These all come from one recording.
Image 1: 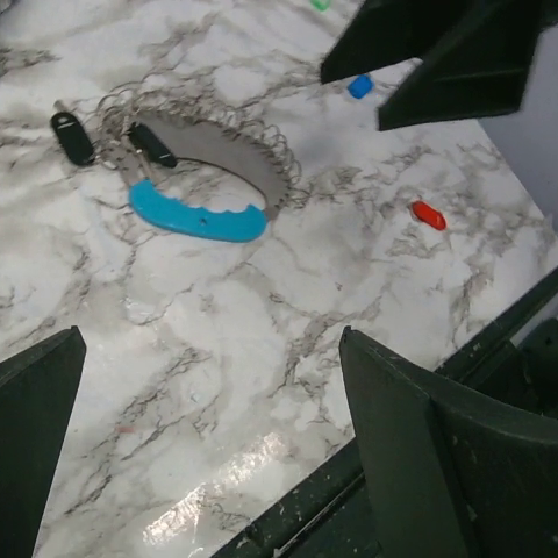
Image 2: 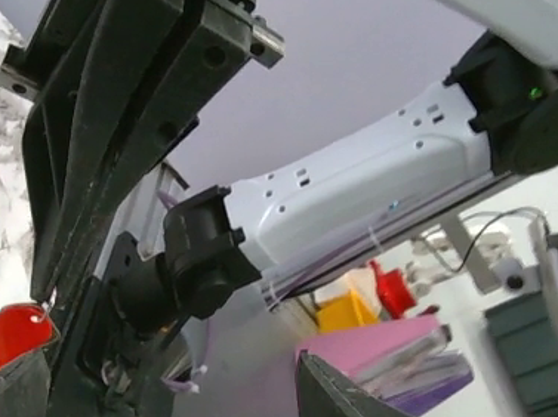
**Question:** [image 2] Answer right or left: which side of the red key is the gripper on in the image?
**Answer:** Right.

